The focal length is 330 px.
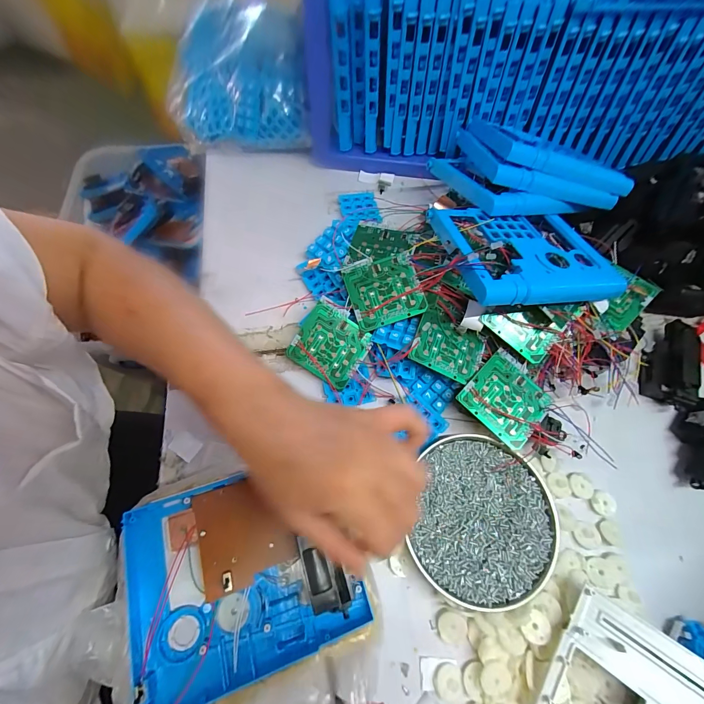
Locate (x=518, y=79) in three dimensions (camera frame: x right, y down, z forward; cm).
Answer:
(19.8, -32.6, 39.0)

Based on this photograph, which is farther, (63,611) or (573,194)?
(573,194)

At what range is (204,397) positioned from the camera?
0.222 metres

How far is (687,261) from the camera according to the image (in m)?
0.358

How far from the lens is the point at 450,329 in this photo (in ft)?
1.100

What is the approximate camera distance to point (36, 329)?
22.6 cm

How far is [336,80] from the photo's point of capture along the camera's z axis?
15.56 inches

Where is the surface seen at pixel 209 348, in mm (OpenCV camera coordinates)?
(-104, -3, 238)

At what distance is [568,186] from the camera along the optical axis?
0.361 meters

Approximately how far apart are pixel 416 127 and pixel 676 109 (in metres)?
0.314

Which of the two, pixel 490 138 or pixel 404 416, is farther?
pixel 490 138

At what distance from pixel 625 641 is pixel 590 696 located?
0.052 m

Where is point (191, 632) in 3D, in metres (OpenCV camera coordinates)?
(-0.117, 0.204, 0.238)

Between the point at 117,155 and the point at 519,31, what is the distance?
87.6cm

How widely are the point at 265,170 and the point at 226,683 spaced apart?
58.1 centimetres

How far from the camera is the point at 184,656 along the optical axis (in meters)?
0.230

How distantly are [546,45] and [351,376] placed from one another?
16.70 inches

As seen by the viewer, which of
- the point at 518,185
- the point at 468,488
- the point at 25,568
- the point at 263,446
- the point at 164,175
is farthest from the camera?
the point at 164,175

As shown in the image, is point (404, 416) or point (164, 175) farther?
point (164, 175)

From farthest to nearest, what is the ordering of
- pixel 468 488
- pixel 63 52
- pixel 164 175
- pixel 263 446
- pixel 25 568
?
pixel 63 52 > pixel 164 175 > pixel 468 488 > pixel 25 568 > pixel 263 446

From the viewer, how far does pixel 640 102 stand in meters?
0.398

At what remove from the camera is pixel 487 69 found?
0.384 metres

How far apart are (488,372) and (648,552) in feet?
0.736
